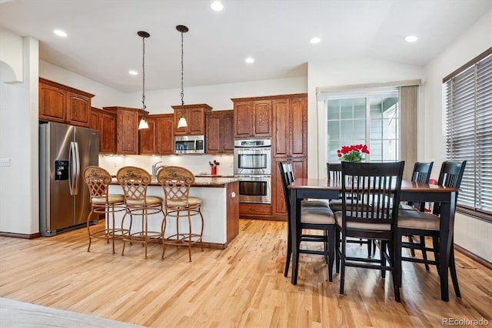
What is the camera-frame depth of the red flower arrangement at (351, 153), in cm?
266.0
